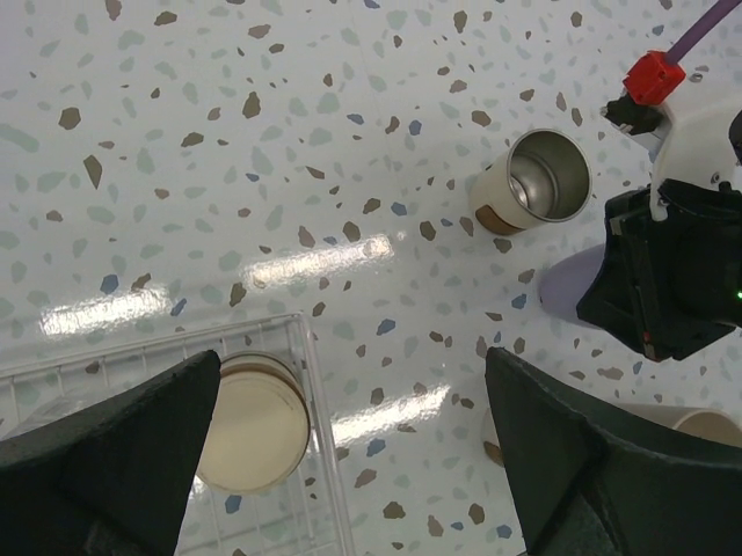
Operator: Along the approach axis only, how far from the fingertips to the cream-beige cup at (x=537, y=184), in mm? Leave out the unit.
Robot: 263
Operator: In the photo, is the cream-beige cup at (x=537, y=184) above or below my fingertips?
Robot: Above.
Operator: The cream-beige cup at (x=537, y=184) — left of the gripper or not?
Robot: No.
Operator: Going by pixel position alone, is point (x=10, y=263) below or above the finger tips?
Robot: Above.
